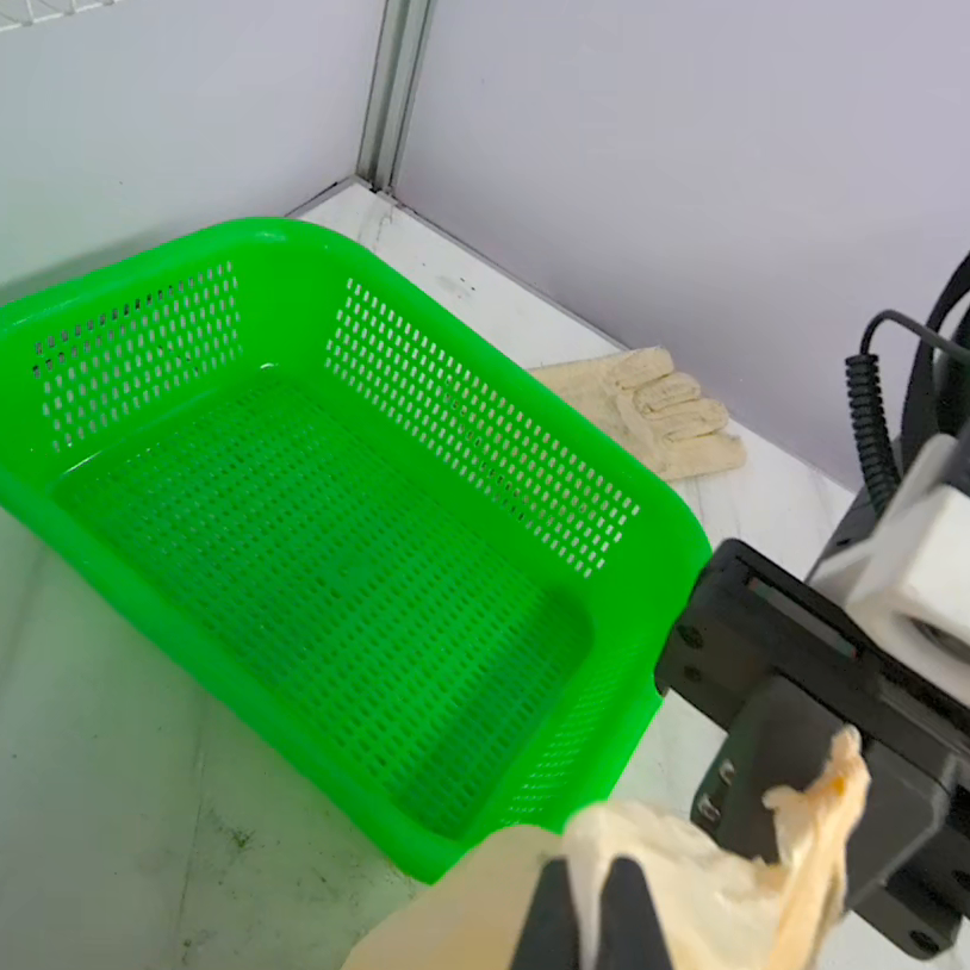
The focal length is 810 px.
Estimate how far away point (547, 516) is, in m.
0.549
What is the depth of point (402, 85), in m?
0.741
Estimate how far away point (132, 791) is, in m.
0.385
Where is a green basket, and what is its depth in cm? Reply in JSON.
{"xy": [398, 554], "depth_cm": 51.8}
